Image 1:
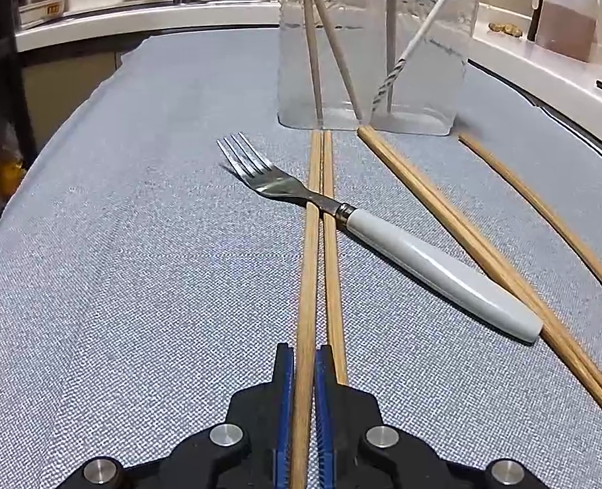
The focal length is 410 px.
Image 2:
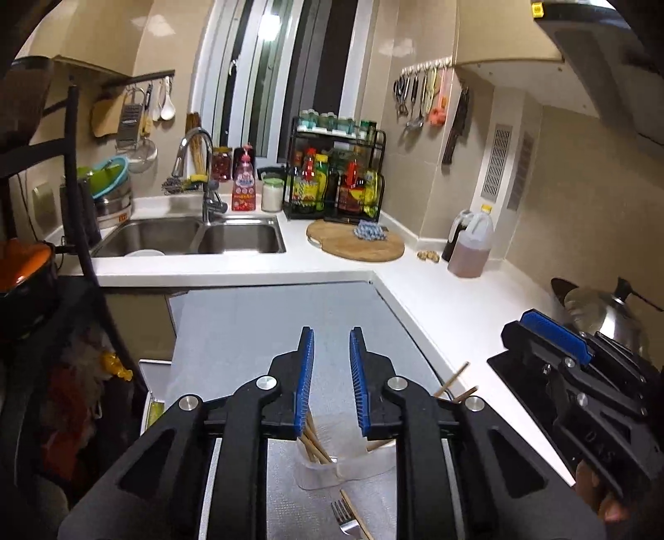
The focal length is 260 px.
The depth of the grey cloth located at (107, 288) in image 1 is 15.0 cm.
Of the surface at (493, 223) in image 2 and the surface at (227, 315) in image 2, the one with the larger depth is the surface at (493, 223) in image 2.
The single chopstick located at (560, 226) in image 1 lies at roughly 20.4 cm from the camera.
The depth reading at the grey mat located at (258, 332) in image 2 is 50.3 cm.
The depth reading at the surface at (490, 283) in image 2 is 75.8 cm.
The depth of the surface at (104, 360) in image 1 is 12.3 cm.
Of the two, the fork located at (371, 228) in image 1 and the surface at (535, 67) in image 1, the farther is the surface at (535, 67) in image 1.
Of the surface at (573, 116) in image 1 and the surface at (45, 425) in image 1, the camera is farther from the surface at (573, 116) in image 1.
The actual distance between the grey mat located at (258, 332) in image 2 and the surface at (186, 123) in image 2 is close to 93.9 cm.
